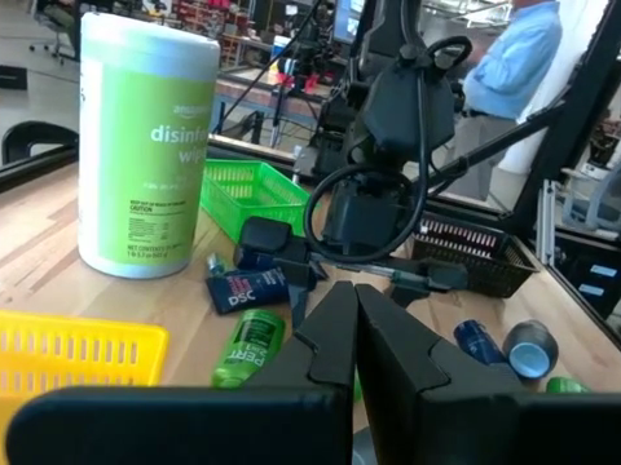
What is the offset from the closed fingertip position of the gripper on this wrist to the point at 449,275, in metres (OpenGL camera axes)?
(0.102, -0.015, -0.229)

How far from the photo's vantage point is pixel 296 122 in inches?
73.61

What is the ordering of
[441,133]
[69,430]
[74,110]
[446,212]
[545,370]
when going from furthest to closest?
[74,110], [446,212], [545,370], [441,133], [69,430]

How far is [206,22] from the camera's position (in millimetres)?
4163

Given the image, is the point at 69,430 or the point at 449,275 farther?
the point at 449,275

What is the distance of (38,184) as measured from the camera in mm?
524

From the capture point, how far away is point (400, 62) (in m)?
0.30

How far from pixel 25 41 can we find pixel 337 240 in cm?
642.3

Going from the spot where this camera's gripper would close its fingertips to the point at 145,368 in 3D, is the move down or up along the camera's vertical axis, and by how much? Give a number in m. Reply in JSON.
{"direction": "down", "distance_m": 0.065}

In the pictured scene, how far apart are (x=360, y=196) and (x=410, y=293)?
0.10 m

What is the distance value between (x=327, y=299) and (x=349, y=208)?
0.21m

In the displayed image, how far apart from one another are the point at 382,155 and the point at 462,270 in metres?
0.12

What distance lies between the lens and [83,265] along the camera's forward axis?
0.40m

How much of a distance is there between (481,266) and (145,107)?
15.95 inches

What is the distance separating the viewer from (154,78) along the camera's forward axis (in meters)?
0.32

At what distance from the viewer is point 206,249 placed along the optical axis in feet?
1.56

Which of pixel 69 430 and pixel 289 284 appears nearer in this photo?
pixel 69 430

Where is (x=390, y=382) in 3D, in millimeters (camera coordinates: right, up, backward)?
(14, -26, -71)

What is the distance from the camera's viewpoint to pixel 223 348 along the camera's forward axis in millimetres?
340

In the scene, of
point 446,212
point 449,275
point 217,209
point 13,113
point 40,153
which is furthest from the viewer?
point 13,113

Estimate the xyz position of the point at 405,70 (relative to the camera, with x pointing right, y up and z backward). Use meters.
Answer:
(0.068, 0.115, -0.297)

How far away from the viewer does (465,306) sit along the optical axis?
491 millimetres

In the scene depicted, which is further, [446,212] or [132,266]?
[446,212]

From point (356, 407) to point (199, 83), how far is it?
11.10 inches

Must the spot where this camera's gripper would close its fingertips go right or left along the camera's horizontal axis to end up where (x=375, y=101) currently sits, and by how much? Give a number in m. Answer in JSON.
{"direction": "right", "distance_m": 0.034}

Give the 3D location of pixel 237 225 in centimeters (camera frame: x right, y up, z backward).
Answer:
(-8.5, 0.8, -49.0)

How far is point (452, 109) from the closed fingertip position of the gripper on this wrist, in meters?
0.23
